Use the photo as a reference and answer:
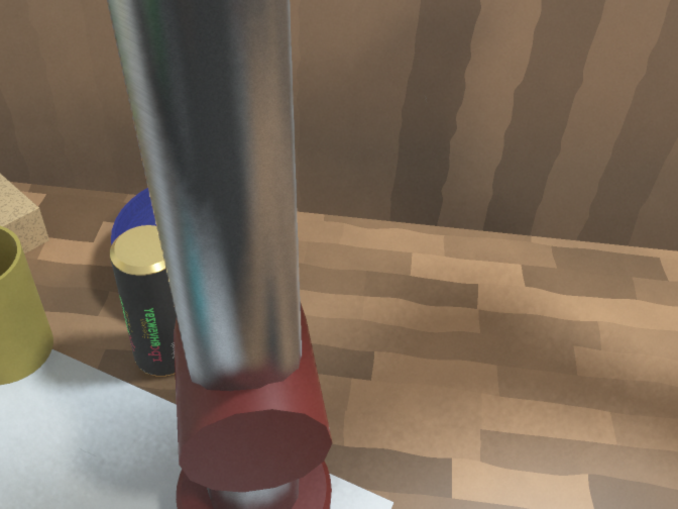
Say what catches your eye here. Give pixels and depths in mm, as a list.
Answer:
- can (145, 298): 545 mm

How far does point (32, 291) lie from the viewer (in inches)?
22.97

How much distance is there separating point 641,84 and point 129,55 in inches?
26.43

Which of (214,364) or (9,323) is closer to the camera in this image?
(214,364)

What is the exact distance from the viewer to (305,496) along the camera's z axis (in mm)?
511

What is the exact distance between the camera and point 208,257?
1.010 ft

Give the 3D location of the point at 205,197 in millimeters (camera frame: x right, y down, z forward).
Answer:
(-53, -22, 284)

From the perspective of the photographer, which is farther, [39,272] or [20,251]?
[39,272]

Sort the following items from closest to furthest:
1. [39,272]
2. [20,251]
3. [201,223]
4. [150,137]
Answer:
[150,137] < [201,223] < [20,251] < [39,272]

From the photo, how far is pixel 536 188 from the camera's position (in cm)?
89.2

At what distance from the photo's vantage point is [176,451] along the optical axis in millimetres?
568

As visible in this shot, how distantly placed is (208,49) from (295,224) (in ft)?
0.366

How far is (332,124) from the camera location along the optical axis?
0.856 m

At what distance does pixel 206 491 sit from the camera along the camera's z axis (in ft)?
1.671

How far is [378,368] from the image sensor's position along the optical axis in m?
0.640

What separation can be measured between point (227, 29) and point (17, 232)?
21.14 inches

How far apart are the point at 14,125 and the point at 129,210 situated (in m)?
0.310

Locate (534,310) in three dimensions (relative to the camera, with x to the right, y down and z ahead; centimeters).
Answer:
(18.5, 5.3, 69.8)
